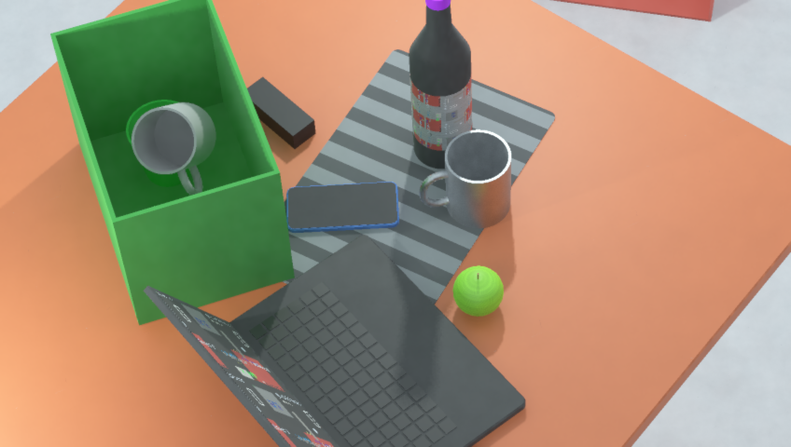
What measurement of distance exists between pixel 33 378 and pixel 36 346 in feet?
0.147

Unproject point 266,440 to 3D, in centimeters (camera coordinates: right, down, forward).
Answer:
(-15.2, 25.6, 251.7)

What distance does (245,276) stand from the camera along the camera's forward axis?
2.607 meters

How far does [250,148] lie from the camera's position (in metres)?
2.649

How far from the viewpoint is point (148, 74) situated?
2.712 meters

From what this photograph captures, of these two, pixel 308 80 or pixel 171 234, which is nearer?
pixel 171 234

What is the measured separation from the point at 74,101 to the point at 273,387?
0.417 meters

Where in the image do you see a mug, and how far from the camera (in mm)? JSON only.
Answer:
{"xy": [474, 180], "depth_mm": 2716}

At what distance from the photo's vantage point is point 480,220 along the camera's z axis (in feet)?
8.736

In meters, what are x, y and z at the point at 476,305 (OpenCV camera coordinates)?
(0.097, 0.099, 2.567)

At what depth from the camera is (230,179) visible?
273.3 cm

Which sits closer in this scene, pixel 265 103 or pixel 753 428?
pixel 265 103

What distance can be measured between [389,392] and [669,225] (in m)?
0.425

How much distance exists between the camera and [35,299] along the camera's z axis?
2.644 m

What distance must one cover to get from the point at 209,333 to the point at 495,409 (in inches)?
13.72

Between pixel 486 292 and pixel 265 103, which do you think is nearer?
pixel 486 292

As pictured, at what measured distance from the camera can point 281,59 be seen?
2.849 metres

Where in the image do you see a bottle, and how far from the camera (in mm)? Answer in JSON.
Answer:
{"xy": [439, 85], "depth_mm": 2592}

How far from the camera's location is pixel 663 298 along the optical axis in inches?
102.74
